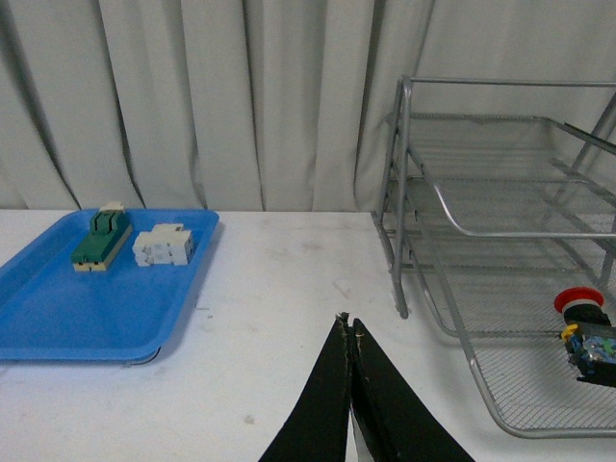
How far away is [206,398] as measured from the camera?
378 mm

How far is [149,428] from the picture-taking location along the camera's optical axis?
35.1 centimetres

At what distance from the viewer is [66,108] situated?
0.602 m

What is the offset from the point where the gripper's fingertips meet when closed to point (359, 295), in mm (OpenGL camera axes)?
(61, -59, -416)

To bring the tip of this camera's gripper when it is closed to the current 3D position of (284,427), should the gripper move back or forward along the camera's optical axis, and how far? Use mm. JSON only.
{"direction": "back", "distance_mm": 38}

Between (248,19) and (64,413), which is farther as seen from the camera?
(248,19)

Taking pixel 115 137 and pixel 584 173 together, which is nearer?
pixel 584 173

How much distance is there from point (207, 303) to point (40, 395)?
0.195 meters

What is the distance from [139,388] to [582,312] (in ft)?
1.366

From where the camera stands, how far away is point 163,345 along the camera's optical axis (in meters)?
0.437

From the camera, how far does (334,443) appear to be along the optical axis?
6.1 cm

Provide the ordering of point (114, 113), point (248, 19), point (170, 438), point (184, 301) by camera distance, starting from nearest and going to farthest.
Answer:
point (170, 438) → point (184, 301) → point (248, 19) → point (114, 113)

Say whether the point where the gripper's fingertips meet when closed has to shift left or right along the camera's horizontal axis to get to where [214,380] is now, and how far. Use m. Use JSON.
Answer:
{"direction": "left", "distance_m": 0.106}

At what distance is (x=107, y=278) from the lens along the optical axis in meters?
0.540

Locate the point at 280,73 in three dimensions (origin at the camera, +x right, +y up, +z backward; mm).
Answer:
(-41, 243, -571)

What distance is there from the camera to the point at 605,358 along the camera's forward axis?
274 millimetres

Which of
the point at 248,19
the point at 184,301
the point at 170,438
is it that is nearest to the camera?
the point at 170,438

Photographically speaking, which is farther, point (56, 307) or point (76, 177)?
point (76, 177)

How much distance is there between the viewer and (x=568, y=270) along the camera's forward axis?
55.5 cm

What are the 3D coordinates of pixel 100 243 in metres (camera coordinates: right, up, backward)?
(-0.305, -0.010, -0.562)

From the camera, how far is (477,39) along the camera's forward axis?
55.4cm

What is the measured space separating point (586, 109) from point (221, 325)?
2.046 ft

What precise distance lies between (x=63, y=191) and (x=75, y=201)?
1.24 inches

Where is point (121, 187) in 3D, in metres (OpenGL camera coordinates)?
(-0.333, 0.088, -0.684)

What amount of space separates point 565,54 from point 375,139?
29.9 centimetres

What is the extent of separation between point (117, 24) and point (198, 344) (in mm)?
453

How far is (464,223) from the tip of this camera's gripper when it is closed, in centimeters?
29.1
